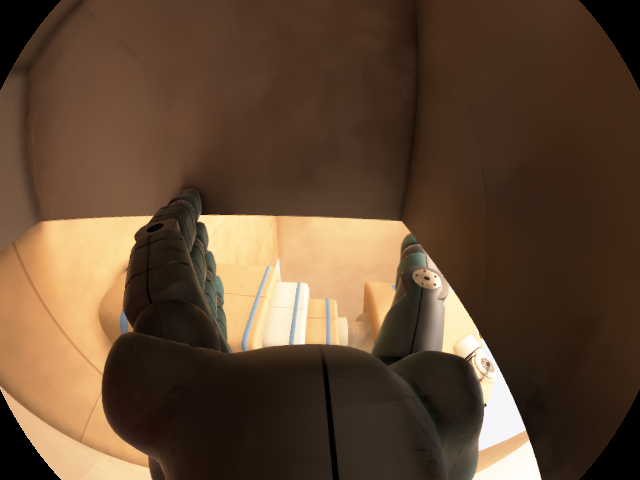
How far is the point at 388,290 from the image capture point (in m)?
0.66

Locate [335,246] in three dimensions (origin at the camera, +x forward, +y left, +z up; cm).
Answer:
(318.5, -23.2, -9.7)

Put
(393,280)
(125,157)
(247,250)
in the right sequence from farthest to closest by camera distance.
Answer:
(393,280) → (247,250) → (125,157)

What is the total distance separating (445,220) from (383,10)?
153 millimetres

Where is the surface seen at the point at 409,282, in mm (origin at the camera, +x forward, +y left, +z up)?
(113, -51, -24)

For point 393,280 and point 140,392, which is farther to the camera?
point 393,280

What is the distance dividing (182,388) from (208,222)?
3.896 feet

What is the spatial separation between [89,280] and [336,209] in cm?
65.2

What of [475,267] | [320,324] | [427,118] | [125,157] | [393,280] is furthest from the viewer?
[393,280]

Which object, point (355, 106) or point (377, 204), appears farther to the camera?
point (377, 204)

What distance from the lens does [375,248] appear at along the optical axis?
319.8 centimetres

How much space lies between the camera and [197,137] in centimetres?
12.8

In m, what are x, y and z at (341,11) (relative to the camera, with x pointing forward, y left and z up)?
(0.084, -0.015, 0.156)

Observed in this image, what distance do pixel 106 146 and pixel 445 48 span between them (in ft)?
0.94

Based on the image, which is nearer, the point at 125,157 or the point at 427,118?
the point at 427,118

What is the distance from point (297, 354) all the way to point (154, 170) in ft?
0.62

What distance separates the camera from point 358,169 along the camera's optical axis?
0.14m

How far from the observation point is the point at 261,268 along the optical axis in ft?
2.18

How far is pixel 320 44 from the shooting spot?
9.9 cm

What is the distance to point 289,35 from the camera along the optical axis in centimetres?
9.5

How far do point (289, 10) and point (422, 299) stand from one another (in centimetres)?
20.3

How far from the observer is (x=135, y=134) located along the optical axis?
120mm

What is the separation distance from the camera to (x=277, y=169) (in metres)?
0.14
